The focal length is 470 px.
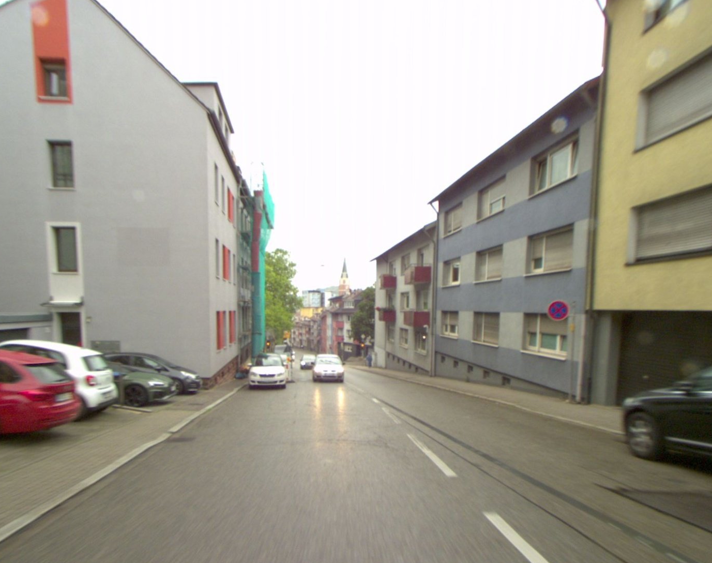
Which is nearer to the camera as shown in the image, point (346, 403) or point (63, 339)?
point (346, 403)

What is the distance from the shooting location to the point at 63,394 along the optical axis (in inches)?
295

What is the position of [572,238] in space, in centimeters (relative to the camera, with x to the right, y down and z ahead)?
(674, -122, 1569)

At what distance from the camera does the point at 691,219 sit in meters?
11.2

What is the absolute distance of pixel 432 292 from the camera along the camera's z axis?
29716 millimetres

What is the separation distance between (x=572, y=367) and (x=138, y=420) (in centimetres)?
1240

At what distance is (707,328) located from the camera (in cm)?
1065

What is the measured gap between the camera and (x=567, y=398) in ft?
49.0

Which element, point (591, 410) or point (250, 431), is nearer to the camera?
point (250, 431)

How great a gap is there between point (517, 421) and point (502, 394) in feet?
20.0

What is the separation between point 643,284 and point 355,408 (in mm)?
7871

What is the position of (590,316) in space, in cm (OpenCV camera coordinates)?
(670, 111, 1401)

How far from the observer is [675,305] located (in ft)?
35.7

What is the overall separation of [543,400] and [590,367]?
6.64 feet

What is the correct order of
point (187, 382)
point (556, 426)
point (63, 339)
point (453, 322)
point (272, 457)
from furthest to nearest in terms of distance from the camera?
point (453, 322) > point (63, 339) > point (187, 382) > point (556, 426) > point (272, 457)

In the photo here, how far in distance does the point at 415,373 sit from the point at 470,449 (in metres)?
24.2

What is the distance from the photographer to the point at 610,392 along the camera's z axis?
1320 cm

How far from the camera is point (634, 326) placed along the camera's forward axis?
13.0m

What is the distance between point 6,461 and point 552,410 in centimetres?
1279

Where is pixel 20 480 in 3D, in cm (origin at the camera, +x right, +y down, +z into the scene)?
(-441, 259, 557)

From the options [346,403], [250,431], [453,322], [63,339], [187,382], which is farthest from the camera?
[453,322]

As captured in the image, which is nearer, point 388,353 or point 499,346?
point 499,346

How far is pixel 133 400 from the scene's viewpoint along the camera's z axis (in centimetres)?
1276
